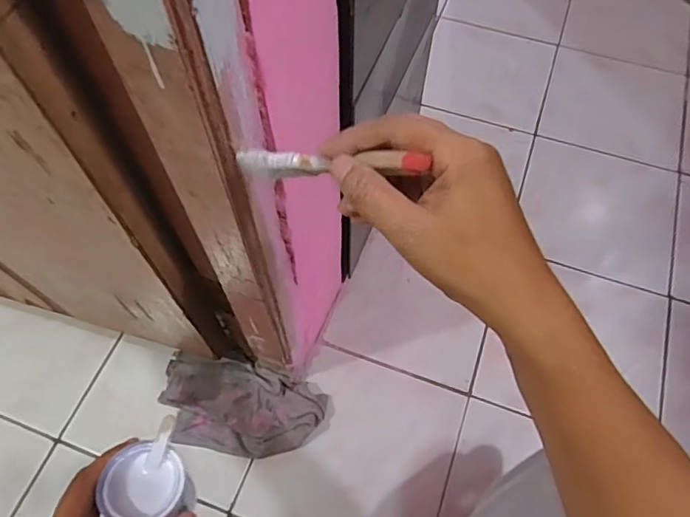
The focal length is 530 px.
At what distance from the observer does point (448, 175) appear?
0.26 meters

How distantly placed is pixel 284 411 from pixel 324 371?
0.311 ft

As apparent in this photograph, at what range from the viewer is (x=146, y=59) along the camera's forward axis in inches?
12.22

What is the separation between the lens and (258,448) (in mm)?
830

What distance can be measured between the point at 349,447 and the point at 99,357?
0.45 m

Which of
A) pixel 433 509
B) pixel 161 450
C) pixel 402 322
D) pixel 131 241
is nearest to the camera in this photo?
pixel 161 450

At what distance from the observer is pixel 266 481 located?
2.658ft

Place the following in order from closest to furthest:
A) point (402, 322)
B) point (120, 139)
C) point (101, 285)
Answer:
point (120, 139) → point (101, 285) → point (402, 322)

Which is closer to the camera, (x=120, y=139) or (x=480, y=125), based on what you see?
(x=120, y=139)

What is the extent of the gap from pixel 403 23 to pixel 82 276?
1.709 feet

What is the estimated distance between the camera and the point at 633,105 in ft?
3.94

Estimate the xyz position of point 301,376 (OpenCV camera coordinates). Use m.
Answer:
(-0.074, 0.198, 0.880)

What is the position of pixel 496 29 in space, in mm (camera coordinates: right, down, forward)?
(373, -565, 1297)

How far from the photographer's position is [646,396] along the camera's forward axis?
2.884ft

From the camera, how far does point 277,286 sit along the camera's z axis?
589mm

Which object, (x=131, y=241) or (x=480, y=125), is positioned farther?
(x=480, y=125)

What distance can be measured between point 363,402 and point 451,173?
2.210 ft

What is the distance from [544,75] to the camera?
1.23 metres

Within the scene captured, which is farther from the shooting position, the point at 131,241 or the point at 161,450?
the point at 131,241

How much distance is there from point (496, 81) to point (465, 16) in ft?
0.76

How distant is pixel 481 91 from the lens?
1198 mm

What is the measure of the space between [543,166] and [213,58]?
0.91m

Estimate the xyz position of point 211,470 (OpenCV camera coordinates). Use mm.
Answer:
(-207, 329, 815)
